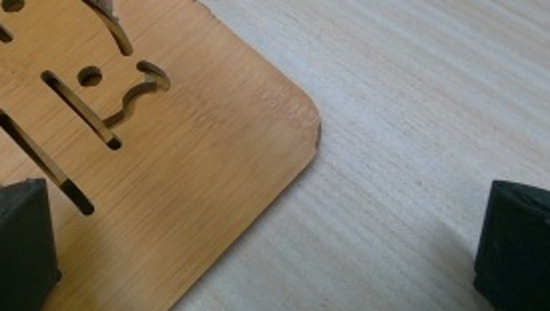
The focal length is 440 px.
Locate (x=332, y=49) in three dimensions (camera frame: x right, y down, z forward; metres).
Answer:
(0.016, -0.031, 0.129)

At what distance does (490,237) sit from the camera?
0.084 metres

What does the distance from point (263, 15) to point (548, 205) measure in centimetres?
9.2

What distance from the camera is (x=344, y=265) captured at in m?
0.101

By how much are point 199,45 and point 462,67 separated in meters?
0.073

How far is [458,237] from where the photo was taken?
105 mm

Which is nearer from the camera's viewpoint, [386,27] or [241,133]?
[241,133]

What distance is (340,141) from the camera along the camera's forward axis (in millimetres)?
116

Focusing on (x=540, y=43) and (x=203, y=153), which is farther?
(x=540, y=43)

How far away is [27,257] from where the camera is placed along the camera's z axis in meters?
0.068

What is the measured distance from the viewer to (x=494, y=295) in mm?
89

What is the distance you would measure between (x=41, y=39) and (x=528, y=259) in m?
0.124

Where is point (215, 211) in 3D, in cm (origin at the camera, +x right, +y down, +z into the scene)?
(-1.4, 1.3, 10.2)

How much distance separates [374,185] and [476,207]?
0.078 ft

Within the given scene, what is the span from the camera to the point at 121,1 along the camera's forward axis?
0.123m

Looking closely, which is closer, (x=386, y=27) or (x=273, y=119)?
(x=273, y=119)

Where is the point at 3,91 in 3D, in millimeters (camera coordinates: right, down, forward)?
(-72, -17, 108)

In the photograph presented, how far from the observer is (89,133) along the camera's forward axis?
0.105m

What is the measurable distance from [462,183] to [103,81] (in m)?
0.094

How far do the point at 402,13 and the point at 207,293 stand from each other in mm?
99

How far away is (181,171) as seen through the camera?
10.4 centimetres
